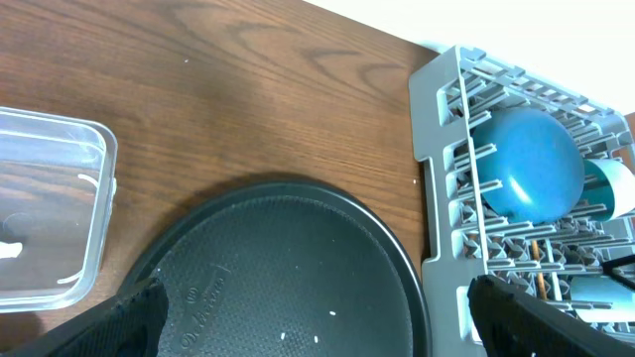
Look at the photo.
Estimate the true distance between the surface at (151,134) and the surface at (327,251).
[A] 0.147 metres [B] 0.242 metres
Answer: [B] 0.242 metres
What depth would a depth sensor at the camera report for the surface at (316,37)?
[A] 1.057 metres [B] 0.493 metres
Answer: [B] 0.493 metres
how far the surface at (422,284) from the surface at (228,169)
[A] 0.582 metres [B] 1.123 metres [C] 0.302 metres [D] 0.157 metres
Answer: [C] 0.302 metres
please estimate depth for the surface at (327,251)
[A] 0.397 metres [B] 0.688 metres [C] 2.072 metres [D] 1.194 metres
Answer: [A] 0.397 metres
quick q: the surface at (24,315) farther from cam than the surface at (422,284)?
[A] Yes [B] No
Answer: [B] No
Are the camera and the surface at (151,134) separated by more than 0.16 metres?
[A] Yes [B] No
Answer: [A] Yes
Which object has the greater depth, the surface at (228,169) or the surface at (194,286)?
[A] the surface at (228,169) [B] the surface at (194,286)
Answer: [A] the surface at (228,169)
